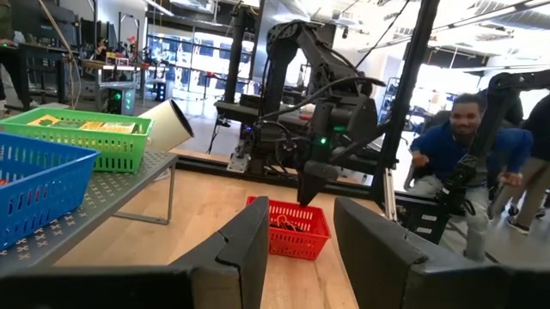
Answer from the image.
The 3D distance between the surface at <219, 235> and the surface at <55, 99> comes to 4.884 m.
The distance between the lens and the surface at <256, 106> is 1.220 m.
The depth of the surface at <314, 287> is 0.426 m.
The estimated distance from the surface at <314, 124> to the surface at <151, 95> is 4.822 m.
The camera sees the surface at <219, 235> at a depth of 0.073 m.
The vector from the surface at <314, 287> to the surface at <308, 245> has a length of 0.069 m.
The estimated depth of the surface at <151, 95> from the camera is 4.696 m.
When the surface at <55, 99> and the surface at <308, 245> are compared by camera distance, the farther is the surface at <55, 99>.
